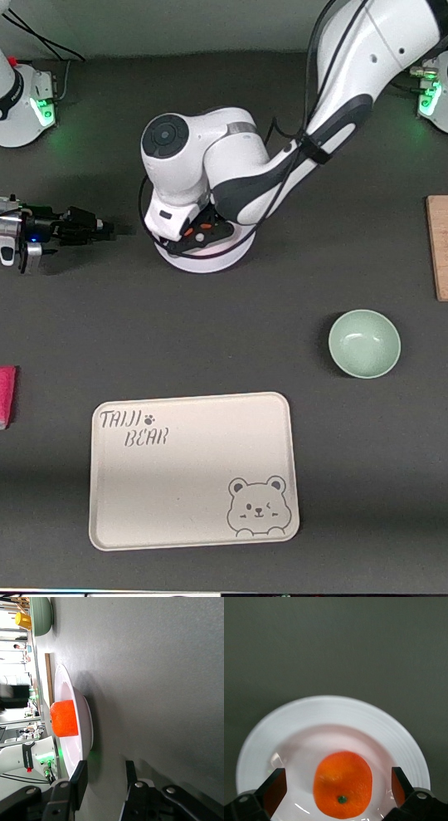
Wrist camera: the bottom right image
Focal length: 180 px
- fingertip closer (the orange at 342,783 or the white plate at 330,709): orange
